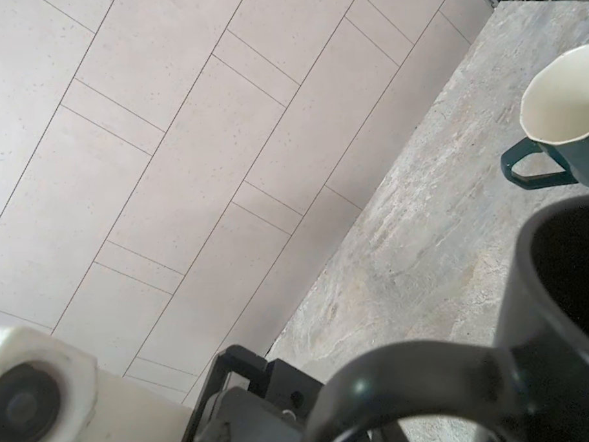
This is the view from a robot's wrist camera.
Estimate how far from the lens the spot at (579, 233) is. Report lengths in millimeters. 101
Estimate how far from the lens the spot at (40, 159) is. Report lengths in millimeters. 581
Estimate how far from the lens the spot at (333, 327) is. Report lengths in millimeters. 620
